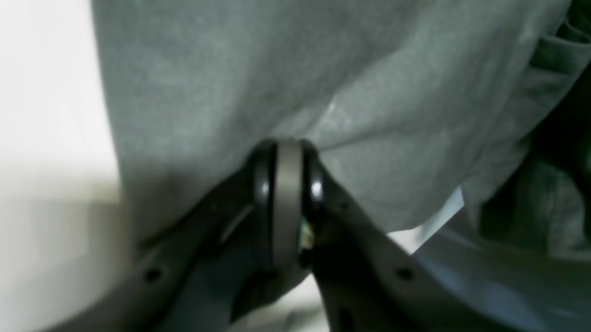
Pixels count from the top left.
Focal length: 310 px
From where the picture was taken, the spot at (159, 266) is about 64 mm away.
The depth of the spot at (227, 204) is 88 mm.
The spot at (163, 275) has a depth from the camera of 62 mm.
